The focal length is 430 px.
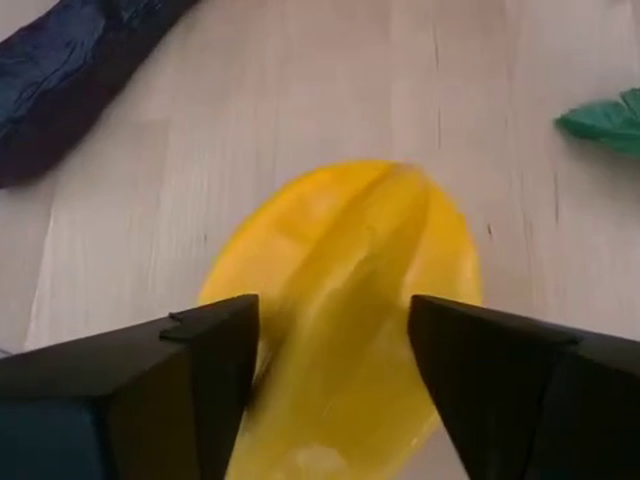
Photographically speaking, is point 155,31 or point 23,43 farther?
point 155,31

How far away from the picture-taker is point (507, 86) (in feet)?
0.59

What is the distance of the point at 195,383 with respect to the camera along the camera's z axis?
60mm

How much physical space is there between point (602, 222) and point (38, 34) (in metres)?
0.22

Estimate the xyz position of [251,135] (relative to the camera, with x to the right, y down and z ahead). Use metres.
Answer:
(-0.029, -0.044, 0.183)

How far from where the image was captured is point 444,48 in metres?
0.19

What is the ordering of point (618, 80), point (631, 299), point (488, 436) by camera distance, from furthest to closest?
1. point (618, 80)
2. point (631, 299)
3. point (488, 436)

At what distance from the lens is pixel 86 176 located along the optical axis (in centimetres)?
18.4

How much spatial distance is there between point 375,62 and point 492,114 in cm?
5.4

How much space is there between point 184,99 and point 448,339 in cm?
15.9

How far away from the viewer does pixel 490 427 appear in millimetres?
76

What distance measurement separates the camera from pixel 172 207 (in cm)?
17.6

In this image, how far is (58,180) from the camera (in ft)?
0.61

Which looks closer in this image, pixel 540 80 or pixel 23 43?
pixel 23 43

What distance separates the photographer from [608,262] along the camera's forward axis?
154mm

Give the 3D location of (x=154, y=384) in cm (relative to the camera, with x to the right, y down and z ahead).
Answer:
(-1.9, 1.6, 4.7)

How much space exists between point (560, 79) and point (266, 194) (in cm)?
12.7

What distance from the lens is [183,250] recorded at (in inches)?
6.68

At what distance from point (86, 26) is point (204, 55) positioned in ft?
0.17

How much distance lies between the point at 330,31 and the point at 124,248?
13.1cm

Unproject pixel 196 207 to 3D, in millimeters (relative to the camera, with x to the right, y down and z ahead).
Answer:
(-51, -13, 175)

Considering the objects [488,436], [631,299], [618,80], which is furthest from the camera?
[618,80]
